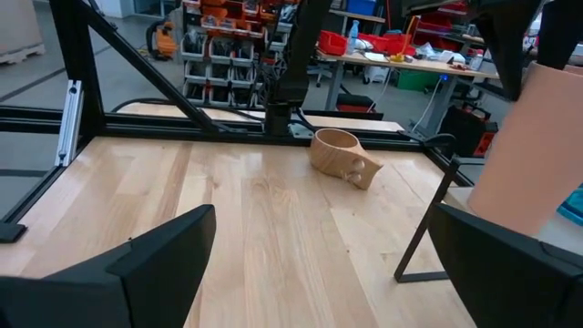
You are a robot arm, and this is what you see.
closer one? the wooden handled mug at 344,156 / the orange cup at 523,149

The orange cup is closer.

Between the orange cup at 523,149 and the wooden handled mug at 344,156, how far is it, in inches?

Around 12.4 in.

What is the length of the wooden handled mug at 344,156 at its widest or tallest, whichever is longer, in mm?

I'd say 134 mm.

